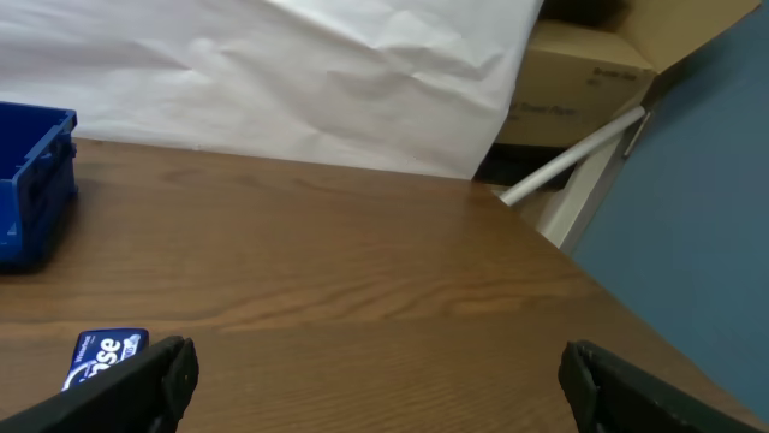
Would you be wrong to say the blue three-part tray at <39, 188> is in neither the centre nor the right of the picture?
No

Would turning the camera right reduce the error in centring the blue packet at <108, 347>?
No

